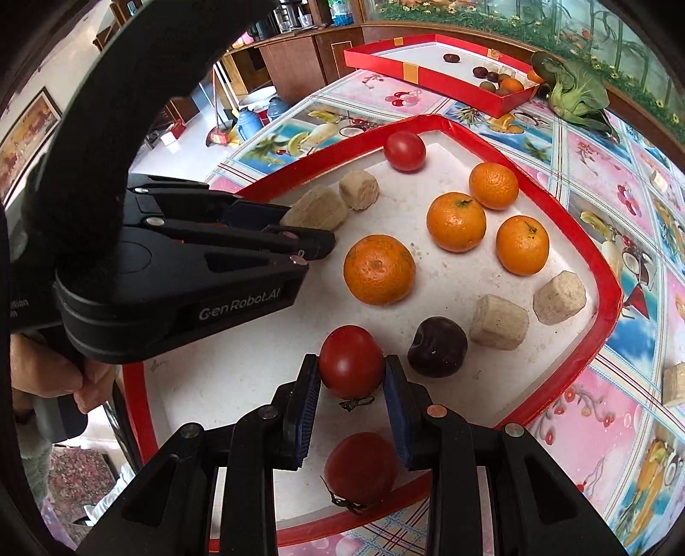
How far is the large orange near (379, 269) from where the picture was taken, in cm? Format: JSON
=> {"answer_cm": 12.1}
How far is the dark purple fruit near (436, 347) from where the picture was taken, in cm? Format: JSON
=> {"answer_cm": 10.9}
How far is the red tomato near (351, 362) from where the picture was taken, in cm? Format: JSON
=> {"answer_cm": 10.4}
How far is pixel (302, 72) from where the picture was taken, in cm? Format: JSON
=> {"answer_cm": 103.1}
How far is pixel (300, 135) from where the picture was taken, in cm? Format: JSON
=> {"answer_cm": 22.9}
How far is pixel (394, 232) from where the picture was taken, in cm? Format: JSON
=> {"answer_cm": 16.2}
